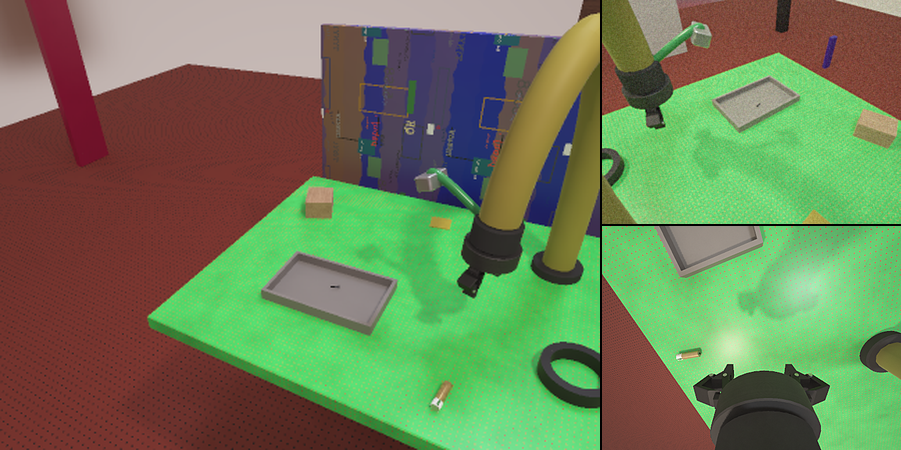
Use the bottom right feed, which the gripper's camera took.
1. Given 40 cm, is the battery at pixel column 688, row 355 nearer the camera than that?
Yes.
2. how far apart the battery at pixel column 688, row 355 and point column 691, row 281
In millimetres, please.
About 147 mm.
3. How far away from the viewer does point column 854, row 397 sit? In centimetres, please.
It's 32.0 cm away.
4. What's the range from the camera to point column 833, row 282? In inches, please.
About 8.6 in from the camera.
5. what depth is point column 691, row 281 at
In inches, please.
Depth: 8.7 in.
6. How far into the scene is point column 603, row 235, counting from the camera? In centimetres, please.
Roughly 19.8 cm.
